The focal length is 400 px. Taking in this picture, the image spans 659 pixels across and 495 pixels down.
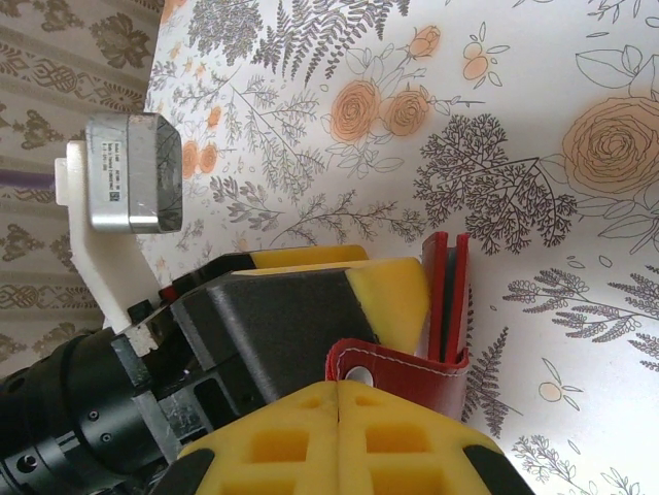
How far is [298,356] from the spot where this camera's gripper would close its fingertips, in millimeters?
17

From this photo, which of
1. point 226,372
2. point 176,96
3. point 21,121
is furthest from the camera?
point 21,121

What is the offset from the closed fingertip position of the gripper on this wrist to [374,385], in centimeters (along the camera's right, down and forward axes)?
(1.0, 0.0, 1.2)

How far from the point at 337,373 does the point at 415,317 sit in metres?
0.036

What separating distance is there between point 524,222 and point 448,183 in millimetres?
44

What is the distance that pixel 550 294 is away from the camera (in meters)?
0.170

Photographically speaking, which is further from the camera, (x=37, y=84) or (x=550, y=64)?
(x=37, y=84)

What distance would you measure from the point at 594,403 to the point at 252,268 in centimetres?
15.9

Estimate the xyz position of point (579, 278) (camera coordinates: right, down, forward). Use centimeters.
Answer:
(10.1, 1.3, 16.3)

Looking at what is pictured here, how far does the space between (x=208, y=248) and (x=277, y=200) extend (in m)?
0.100

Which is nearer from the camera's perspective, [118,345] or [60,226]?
[118,345]

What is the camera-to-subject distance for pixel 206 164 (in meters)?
0.377

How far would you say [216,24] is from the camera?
15.35 inches

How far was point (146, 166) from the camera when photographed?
136 mm

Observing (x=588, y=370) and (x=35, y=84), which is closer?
(x=588, y=370)

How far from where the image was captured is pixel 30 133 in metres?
0.482

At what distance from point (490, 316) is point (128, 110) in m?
0.555

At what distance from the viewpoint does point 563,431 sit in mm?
162

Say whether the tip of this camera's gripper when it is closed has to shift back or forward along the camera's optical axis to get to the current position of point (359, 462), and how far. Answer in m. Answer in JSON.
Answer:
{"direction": "back", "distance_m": 0.034}

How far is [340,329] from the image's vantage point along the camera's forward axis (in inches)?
4.23

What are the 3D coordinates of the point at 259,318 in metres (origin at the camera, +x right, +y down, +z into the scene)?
(-0.019, 0.018, 0.103)

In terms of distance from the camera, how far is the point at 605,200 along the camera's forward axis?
15.9 cm

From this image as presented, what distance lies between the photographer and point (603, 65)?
0.164 metres

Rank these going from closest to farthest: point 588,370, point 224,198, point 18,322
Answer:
1. point 588,370
2. point 224,198
3. point 18,322

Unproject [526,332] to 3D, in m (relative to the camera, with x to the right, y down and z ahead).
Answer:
(0.085, 0.037, 0.175)

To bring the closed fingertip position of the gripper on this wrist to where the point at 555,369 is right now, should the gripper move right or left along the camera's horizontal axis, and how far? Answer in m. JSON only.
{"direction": "right", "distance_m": 0.092}

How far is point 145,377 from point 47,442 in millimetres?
46
